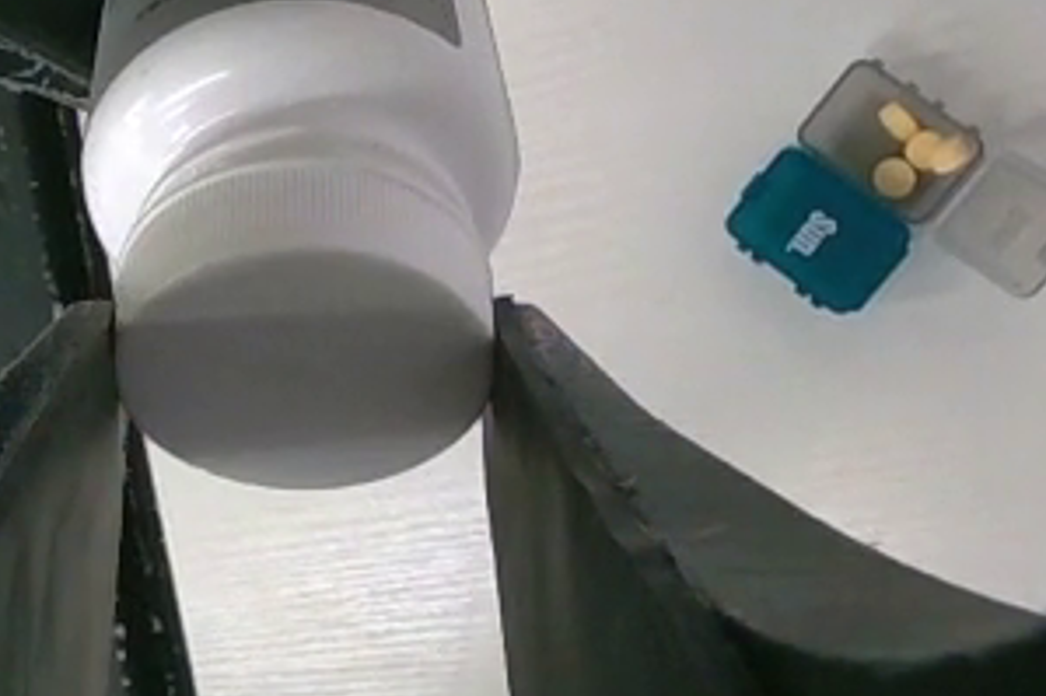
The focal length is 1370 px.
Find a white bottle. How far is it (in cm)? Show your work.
Position in the image: (299, 124)
Endpoints: (89, 129), (512, 129)
Apparent size = 512 − 89 = 423 px
Physical size ≈ 4.8 cm
Distance from the camera = focal length × physical size / apparent size = 1370 × 4.8 / 423 = 15.5 cm
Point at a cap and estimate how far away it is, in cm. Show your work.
Position in the image: (299, 299)
Endpoints: (117, 325), (491, 325)
Apparent size = 491 − 117 = 374 px
Physical size ≈ 3.7 cm
Distance from the camera = focal length × physical size / apparent size = 1370 × 3.7 / 374 = 13.6 cm
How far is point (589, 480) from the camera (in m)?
0.094
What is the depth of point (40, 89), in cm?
18.4
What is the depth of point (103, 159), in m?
0.156
